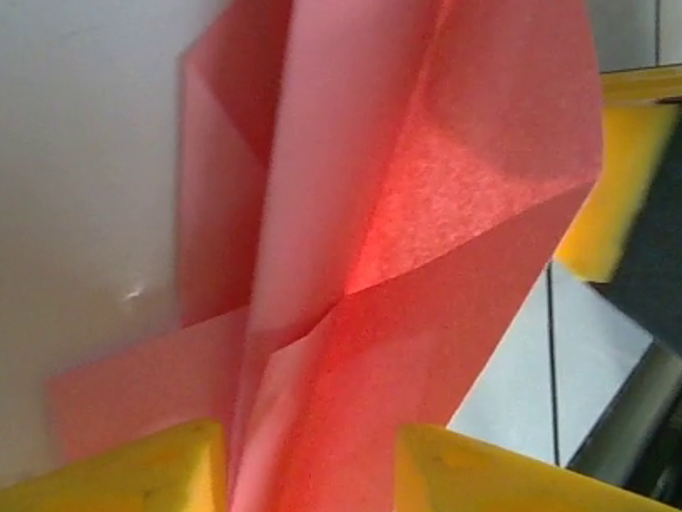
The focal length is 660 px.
Could you figure out which of the point at <117, 501> and the point at <530, 131> is farther away?
The point at <530, 131>.
Tell me how far into the scene the point at <57, 236> sits, measured from the camera.
3.4 in.
Hey, which is nearer the camera, the point at <81, 384> or the point at <346, 347>?
The point at <81, 384>.
the depth at the point at <223, 286>?
4.3 in.
How far is it from the point at <81, 384> over to the point at <530, 131>?
3.4 in.
